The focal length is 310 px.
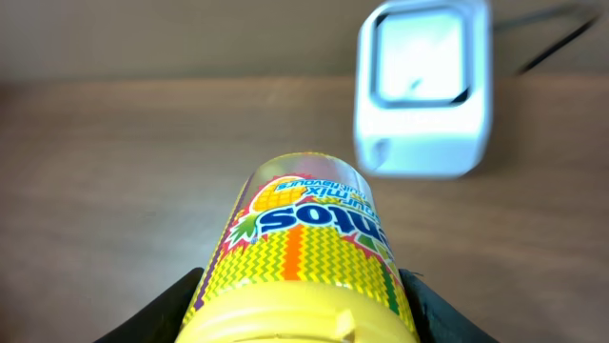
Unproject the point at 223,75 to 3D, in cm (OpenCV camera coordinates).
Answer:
(-10.6, -12.9, 41.8)

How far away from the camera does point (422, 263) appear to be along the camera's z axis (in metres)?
0.233

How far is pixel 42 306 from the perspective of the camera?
309 mm

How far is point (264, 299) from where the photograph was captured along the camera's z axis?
59 mm

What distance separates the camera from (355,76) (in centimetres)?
34.8

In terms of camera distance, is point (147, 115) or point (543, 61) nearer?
point (543, 61)

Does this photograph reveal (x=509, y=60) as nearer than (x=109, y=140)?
Yes

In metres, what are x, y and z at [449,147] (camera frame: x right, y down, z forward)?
(0.110, -0.017, 0.228)

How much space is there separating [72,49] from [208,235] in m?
0.388

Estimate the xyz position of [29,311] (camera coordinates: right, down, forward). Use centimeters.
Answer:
(-27.6, 14.2, 31.1)

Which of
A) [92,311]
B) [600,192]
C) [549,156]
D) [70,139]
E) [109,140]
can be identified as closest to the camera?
[600,192]

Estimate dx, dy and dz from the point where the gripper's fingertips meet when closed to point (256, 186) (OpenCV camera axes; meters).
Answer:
(-0.015, -0.030, 0.011)

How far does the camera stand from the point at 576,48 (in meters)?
0.268

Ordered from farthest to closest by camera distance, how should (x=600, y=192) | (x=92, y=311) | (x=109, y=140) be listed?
(x=109, y=140)
(x=92, y=311)
(x=600, y=192)

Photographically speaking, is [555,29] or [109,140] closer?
[555,29]

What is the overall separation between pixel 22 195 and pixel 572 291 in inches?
23.22

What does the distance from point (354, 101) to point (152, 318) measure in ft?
0.980

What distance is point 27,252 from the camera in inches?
13.86

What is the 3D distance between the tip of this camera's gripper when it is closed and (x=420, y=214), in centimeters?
18.4

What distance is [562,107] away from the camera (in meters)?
0.263

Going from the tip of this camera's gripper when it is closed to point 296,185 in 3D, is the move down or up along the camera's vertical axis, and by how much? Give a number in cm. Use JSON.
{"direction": "up", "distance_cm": 3.0}

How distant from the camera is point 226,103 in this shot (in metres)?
0.384

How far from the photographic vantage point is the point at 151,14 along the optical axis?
1.189 feet

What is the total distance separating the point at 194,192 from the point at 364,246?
282 mm

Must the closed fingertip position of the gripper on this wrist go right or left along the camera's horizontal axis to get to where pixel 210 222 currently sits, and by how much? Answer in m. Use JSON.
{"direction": "left", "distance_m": 0.089}

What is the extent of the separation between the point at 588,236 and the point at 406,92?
160 millimetres

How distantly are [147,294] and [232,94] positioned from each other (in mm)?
242
